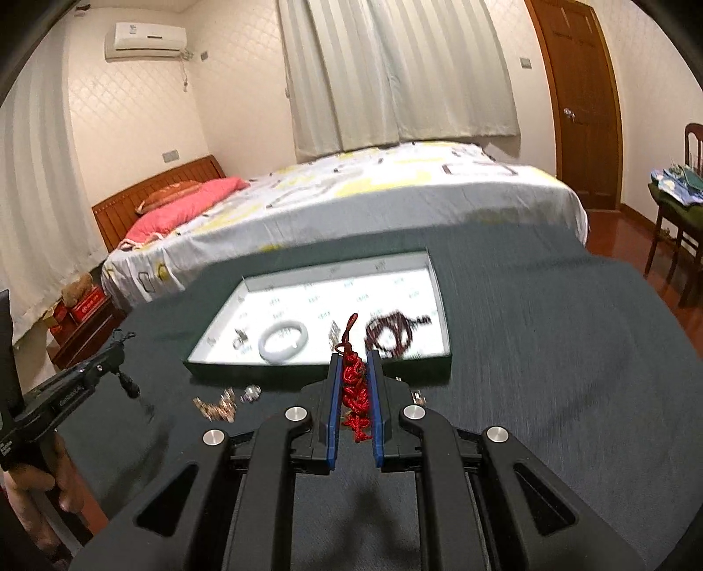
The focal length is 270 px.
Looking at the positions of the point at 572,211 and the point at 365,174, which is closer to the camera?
the point at 572,211

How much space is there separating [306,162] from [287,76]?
0.764m

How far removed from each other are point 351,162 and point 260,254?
0.862 metres

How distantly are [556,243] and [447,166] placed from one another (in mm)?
460

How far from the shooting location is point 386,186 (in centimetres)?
61.8

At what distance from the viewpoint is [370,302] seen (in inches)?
14.51

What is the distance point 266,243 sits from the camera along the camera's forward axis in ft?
2.349

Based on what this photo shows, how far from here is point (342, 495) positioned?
6.69 inches

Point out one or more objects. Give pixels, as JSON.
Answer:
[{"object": "red knotted cord", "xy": [354, 387]}]

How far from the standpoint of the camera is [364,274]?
42.4cm

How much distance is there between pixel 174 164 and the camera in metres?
1.630

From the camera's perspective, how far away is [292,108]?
65.59 inches

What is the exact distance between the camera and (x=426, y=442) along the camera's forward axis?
0.062 metres

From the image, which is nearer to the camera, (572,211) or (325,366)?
(325,366)

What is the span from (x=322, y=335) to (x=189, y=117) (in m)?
2.546

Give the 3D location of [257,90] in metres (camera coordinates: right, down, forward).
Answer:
(-0.796, -1.665, 1.626)

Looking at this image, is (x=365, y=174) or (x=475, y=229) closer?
(x=475, y=229)

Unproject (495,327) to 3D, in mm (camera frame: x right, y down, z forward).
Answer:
(161, 38, 278)
